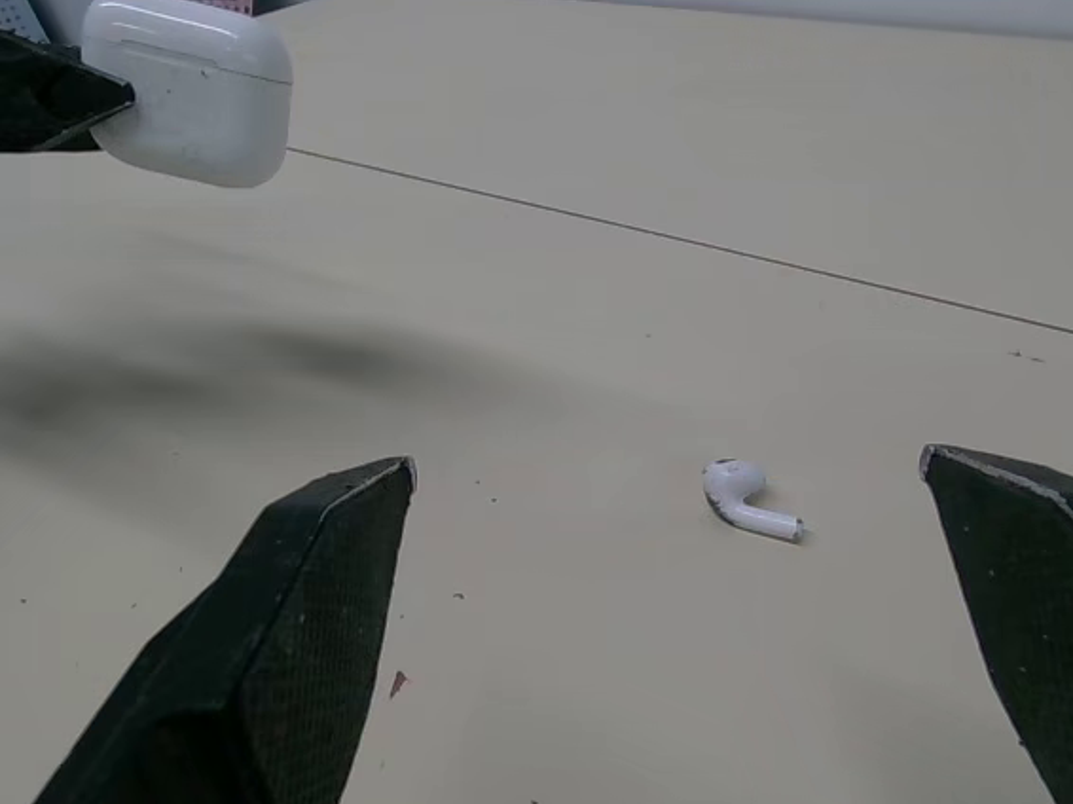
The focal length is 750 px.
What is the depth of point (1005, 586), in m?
0.083
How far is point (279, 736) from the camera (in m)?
0.062
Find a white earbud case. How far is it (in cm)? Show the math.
Location: (209, 69)
Edges: (165, 171), (203, 5)
Apparent size = √((203 - 165)² + (171 - 5)²) = 170 px
Real size ≈ 4.1 cm
Distance from the camera = focal length × real size / apparent size = 750 × 4.1 / 170 = 18.1 cm
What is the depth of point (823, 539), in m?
0.185
